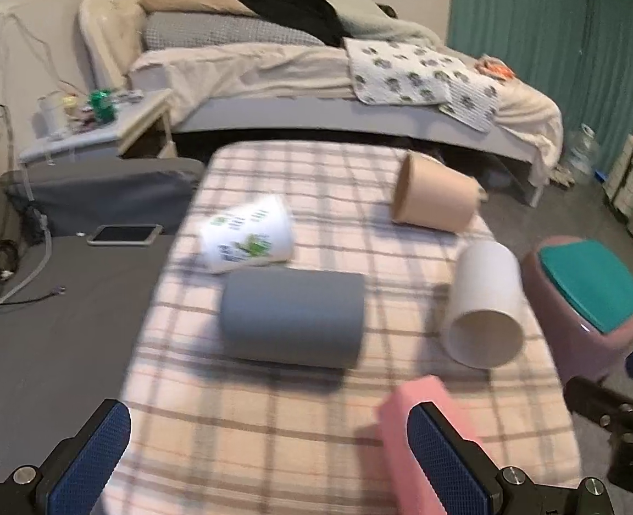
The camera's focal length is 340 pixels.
depth at the beige cup seen at (436,195): 36.0 cm
measured depth of the grey cup seen at (292,316): 21.6 cm
camera depth of the grey sofa seen at (22,327): 46.0 cm
the white cup seen at (487,310) or the spot at pixel (72,93) farther away: The spot at pixel (72,93)
viewer distance to the bed seen at (335,74): 122.6 cm
Euclidean the grey cup seen at (292,316)–the grey sofa seen at (22,327): 60.4 cm
